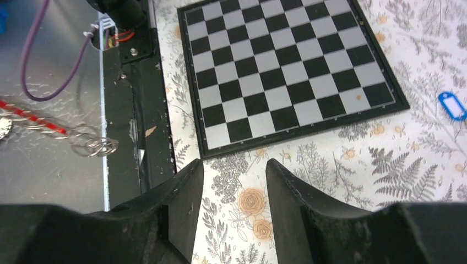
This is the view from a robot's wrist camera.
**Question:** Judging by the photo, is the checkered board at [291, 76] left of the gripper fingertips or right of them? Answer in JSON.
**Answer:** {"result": "right"}

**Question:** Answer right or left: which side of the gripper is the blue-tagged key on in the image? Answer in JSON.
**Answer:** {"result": "right"}

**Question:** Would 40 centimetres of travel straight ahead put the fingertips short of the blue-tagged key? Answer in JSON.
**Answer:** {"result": false}

